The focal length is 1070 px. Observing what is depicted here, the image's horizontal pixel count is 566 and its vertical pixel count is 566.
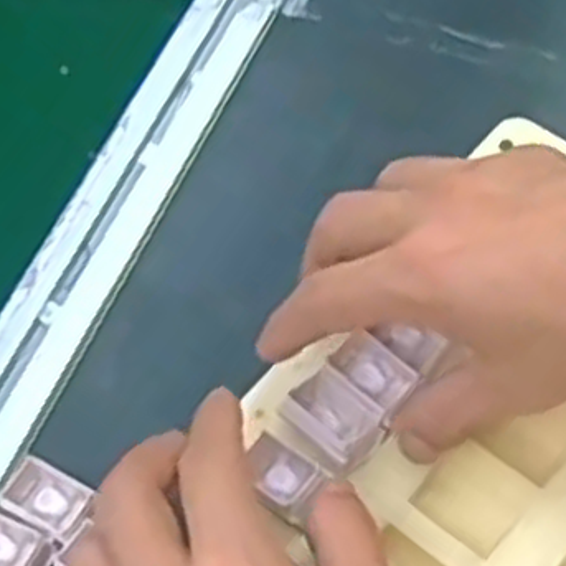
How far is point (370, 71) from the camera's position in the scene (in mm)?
499

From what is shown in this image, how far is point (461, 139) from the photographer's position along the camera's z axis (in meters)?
0.467

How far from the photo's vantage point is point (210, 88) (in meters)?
0.509

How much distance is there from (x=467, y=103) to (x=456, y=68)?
2.2 cm

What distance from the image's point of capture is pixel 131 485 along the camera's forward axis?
0.332 meters

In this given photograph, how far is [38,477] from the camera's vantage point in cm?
41.7

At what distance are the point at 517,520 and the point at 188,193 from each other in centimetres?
21.3

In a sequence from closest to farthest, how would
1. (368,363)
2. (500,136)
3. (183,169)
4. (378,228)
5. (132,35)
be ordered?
(378,228) < (368,363) < (500,136) < (183,169) < (132,35)

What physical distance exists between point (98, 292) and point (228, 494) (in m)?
0.179

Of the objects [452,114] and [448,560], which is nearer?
[448,560]

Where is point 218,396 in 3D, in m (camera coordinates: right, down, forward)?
(-0.021, 0.037, 0.355)

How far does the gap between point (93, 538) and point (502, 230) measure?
153mm

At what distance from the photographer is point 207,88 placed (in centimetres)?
51.0

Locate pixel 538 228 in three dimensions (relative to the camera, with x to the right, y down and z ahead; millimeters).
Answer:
(72, -16, 300)

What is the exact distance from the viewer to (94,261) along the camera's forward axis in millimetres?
475

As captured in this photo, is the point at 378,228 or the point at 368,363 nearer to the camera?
the point at 378,228

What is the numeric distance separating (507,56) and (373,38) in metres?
0.065

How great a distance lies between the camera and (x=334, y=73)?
504 millimetres

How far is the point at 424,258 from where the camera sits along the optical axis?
314mm

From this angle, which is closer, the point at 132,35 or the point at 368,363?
the point at 368,363

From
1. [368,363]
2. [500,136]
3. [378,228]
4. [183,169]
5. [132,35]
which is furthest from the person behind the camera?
[132,35]

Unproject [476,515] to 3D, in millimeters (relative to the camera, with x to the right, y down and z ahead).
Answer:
(66, 80, 362)

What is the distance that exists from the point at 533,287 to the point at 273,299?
0.167m
